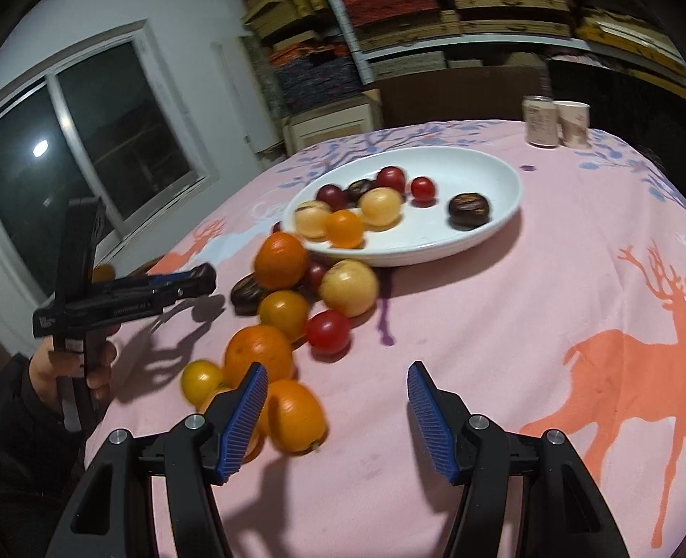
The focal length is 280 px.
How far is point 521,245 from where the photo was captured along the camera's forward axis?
0.202 m

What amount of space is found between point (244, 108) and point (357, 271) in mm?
1675

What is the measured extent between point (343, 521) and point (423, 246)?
16.8cm

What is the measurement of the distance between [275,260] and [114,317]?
13.1cm

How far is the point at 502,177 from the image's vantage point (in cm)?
25.5

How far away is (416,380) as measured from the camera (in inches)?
4.20

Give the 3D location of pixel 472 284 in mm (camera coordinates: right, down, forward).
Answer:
(94, 3, 189)

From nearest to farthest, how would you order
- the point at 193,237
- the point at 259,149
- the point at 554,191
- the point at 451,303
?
the point at 451,303, the point at 554,191, the point at 193,237, the point at 259,149

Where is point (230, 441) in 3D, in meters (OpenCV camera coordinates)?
(-0.033, 0.047, 0.068)

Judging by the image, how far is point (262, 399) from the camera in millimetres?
109

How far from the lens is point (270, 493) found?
11.5cm

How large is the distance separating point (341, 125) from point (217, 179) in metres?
0.738

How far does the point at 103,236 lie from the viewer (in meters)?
0.960

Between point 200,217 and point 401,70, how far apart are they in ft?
4.272

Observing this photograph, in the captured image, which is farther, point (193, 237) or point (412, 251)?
point (193, 237)

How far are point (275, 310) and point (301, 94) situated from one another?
1.791m

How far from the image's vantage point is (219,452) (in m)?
0.062

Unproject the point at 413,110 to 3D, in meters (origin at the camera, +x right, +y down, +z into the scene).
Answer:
(0.350, -0.841, 1.184)

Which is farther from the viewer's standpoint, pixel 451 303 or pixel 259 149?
pixel 259 149

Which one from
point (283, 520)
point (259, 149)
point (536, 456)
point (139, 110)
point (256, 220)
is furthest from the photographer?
point (259, 149)

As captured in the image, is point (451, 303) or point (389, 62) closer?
point (451, 303)

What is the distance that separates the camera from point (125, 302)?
0.159 meters

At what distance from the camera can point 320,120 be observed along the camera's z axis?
1423 millimetres
